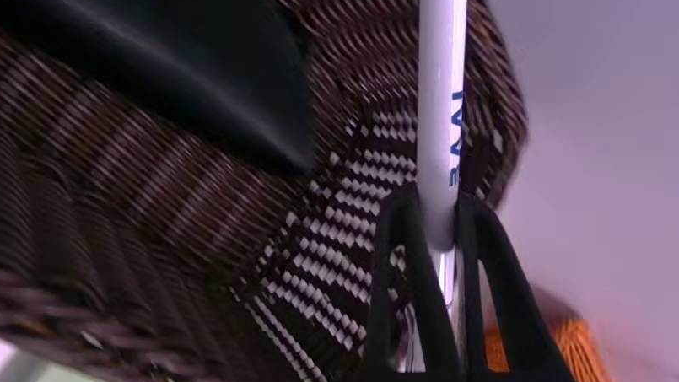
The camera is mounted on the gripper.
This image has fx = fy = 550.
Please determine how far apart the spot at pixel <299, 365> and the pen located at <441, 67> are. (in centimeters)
17.6
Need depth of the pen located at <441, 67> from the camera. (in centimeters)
11.0
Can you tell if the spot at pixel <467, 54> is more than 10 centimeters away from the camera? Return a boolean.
true
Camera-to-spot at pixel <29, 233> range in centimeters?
15.9
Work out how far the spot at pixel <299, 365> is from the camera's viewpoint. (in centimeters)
24.6
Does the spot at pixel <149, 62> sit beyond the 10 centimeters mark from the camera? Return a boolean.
true
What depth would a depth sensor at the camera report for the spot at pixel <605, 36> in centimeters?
22.1
